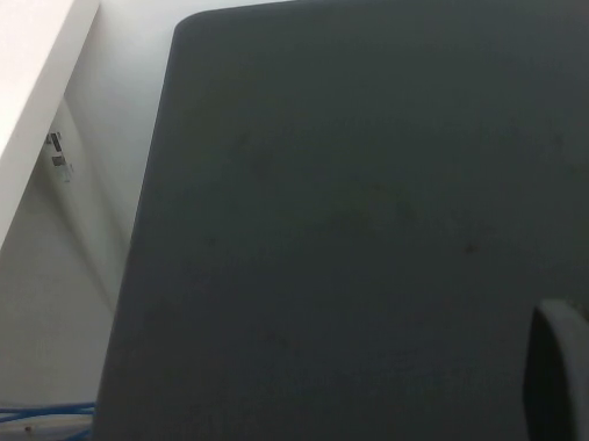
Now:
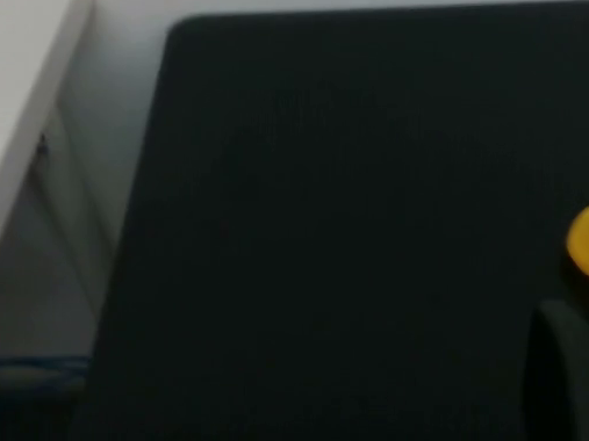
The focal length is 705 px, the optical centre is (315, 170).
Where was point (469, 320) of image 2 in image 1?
[507, 264]
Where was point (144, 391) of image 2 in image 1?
[163, 356]
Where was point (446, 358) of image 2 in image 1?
[485, 301]
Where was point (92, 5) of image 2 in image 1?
[97, 9]
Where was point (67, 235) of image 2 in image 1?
[89, 254]
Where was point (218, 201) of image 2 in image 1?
[233, 173]
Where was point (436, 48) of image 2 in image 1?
[448, 18]
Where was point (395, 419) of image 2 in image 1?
[435, 365]
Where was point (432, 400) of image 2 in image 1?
[474, 344]
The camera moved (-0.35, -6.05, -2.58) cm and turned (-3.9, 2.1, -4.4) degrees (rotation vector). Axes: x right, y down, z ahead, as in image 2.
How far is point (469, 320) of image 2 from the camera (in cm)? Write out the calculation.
Same point in image 1: (507, 264)
Lens distortion: small
Corrected for the turn = (507, 264) rotated by (3.9, -2.1, 4.4) degrees = (472, 228)
Shift in y = 228 - 320 = -92 px
Pixels from centre = 228 - 170 = 58 px
Depth = (focal length * move down - pixels from centre * move ahead) / shift = (705 * (-6.05) - 58 * (-2.58)) / (-92) = (-4265.25 - (-149.64)) / (-92) = -4115.61 / (-92) = 44.7 cm
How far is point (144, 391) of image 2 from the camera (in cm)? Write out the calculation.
Same point in image 1: (163, 356)
Lens distortion: small
Corrected for the turn = (163, 356) rotated by (3.9, -2.1, 4.4) degrees = (126, 294)
Shift in y = 294 - 391 = -97 px
Pixels from centre = 294 - 170 = 124 px
Depth = (focal length * move down - pixels from centre * move ahead) / shift = (705 * (-6.05) - 124 * (-2.58)) / (-97) = (-4265.25 - (-319.92)) / (-97) = -3945.33 / (-97) = 40.7 cm
